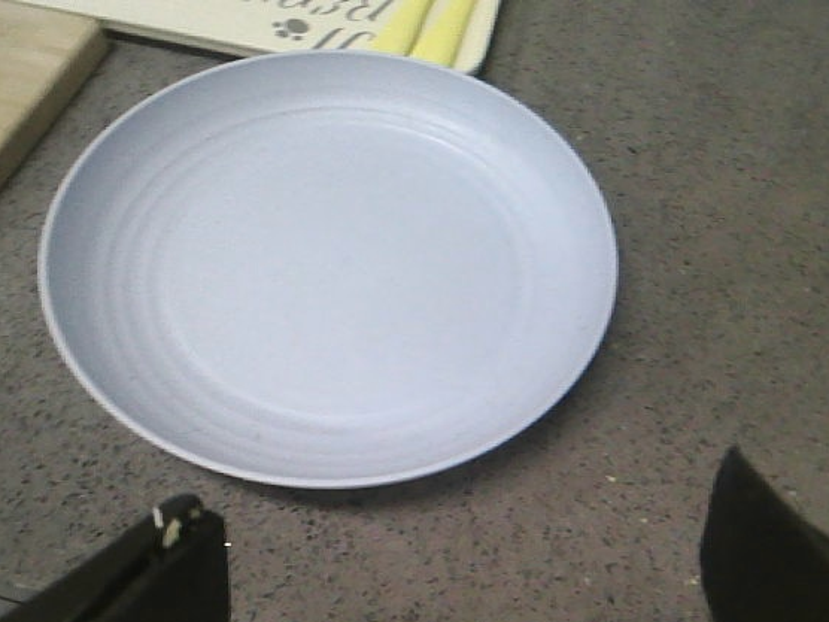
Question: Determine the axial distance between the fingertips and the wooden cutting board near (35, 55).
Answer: 290 mm.

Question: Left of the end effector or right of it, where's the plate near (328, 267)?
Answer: Left.

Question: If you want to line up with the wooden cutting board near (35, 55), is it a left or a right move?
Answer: Left.

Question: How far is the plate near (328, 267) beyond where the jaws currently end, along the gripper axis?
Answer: 212 mm.

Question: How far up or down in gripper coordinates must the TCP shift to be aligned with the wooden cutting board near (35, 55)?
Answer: 74 mm up.

